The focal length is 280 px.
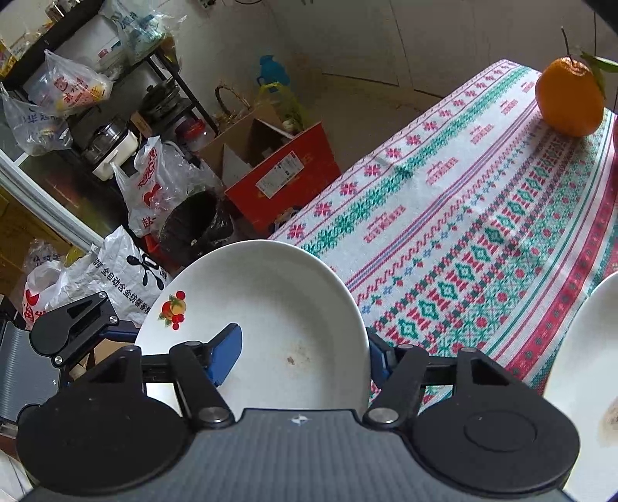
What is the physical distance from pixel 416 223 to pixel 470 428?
0.555ft

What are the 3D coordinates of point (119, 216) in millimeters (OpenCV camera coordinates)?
(-823, -225, 1119)

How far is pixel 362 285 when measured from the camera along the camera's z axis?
0.189 meters

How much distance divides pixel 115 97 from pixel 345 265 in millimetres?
1522

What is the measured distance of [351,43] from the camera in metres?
1.018

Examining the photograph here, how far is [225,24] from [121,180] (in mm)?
998

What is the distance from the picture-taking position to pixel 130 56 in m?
0.741

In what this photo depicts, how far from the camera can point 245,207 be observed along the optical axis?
0.741 m

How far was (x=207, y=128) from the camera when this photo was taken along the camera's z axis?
118.5 centimetres

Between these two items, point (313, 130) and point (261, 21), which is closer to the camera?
point (313, 130)

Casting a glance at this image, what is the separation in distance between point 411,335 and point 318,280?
67 millimetres

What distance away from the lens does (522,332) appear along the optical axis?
0.130 metres

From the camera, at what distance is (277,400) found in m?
0.146

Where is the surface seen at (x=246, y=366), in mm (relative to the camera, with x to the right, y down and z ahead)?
(-31, 60, 162)

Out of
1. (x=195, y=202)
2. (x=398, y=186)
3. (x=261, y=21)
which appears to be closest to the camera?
(x=398, y=186)

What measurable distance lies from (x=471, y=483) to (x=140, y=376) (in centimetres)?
8.4

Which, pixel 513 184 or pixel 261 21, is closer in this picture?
pixel 513 184

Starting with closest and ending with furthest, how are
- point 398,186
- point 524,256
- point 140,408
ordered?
point 140,408 < point 524,256 < point 398,186

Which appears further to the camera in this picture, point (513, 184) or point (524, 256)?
point (513, 184)

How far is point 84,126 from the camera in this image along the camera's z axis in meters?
1.001

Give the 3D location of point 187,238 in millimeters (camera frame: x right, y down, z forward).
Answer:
(-387, -92, 949)

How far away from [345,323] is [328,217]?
0.114 m

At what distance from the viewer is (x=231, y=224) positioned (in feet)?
2.734
